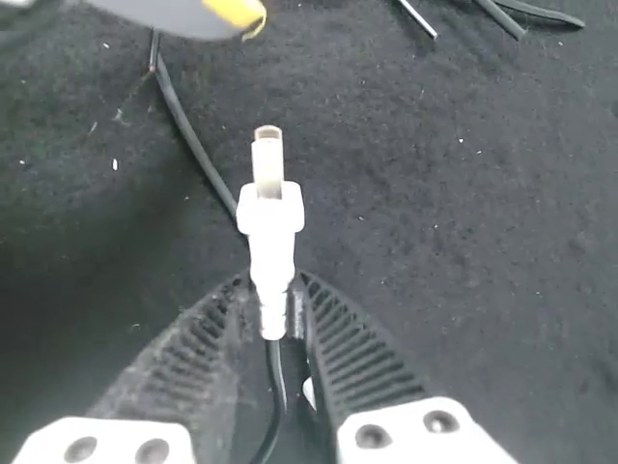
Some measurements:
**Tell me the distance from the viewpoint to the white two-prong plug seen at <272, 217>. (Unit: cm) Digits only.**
10.6

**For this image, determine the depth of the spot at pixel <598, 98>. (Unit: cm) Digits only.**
23.9

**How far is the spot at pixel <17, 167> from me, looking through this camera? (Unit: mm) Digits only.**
155

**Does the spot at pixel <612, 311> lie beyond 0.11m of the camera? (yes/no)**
yes

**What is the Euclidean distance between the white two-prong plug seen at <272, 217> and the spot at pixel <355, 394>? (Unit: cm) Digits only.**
4.5

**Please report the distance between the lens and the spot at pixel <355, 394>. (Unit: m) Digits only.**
0.082

